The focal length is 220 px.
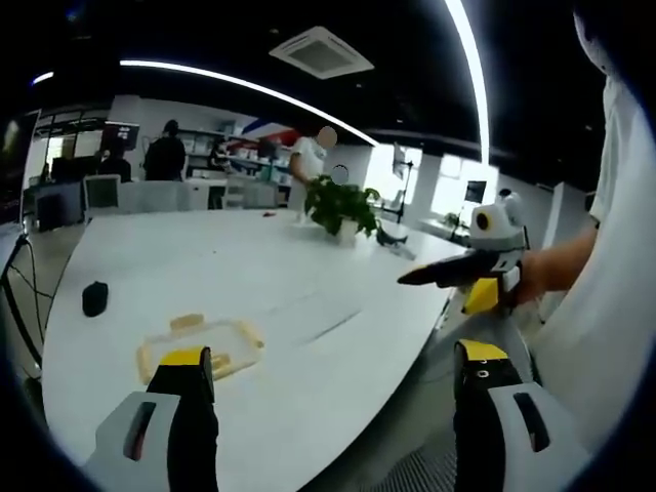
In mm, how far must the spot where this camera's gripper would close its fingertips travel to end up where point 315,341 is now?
257

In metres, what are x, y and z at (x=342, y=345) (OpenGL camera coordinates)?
(0.017, -0.175, -0.357)

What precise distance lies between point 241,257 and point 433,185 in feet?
17.646

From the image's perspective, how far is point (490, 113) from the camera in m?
2.451

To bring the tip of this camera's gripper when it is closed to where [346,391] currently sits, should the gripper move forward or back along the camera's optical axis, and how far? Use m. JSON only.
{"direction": "forward", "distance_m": 0.136}

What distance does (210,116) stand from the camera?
12.790ft

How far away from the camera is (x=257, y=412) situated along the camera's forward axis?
0.637ft

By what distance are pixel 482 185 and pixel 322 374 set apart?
327.2 centimetres

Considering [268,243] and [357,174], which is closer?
[268,243]

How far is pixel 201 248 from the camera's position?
596 millimetres

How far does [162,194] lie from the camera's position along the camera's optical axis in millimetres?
849

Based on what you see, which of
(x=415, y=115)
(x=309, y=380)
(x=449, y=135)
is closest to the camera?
(x=309, y=380)

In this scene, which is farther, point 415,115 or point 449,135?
point 449,135

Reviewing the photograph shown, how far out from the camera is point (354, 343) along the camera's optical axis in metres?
0.367

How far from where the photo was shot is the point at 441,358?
0.315 metres

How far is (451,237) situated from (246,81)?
4.503 m

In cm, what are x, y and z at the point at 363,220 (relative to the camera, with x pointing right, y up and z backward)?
(13.1, 11.4, -94.3)

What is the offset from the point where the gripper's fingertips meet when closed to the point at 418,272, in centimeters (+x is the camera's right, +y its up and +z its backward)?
(12.0, 1.6, -16.0)

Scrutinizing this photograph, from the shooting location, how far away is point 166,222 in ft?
2.401

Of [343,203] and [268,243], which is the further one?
[343,203]

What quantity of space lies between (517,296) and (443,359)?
0.173 m

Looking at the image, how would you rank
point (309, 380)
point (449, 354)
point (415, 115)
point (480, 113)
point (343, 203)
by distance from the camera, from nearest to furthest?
point (309, 380) < point (449, 354) < point (343, 203) < point (480, 113) < point (415, 115)

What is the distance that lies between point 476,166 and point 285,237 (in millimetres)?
5540

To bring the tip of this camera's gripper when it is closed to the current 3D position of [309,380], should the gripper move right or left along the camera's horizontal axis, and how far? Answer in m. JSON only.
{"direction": "left", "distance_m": 0.032}

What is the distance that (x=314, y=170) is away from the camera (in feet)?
5.827

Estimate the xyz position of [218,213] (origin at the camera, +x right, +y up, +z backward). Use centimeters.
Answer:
(-62.0, 18.0, -105.4)

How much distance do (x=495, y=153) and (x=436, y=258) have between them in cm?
448.2
